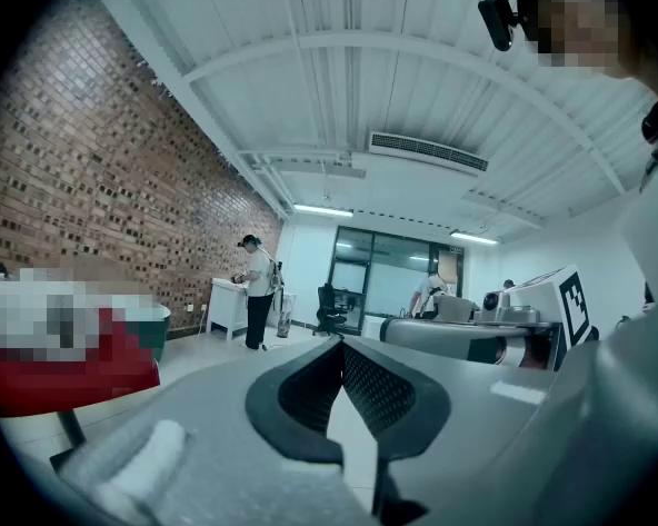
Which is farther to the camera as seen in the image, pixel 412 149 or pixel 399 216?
pixel 399 216

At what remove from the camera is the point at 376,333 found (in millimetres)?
2962

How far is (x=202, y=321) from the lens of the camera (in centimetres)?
208.1

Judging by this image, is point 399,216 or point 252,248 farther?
point 399,216

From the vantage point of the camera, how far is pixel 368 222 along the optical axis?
395.6cm

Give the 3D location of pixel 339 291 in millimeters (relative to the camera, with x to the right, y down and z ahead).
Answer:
(252, 699, 3991)

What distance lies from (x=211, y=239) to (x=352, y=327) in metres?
3.42

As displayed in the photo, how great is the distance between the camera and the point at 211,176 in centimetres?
173.9

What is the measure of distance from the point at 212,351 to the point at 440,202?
4.15 metres

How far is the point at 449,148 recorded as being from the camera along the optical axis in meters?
1.29

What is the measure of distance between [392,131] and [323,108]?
816 mm

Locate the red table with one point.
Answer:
(63, 375)

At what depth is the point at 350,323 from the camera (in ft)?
12.80

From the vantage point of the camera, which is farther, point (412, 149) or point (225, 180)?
point (225, 180)

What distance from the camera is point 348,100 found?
1261 mm

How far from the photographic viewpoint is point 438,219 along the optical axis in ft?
10.15

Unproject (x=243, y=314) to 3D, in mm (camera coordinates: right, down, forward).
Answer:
(-1301, 788, 2377)

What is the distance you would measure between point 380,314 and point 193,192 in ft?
13.96
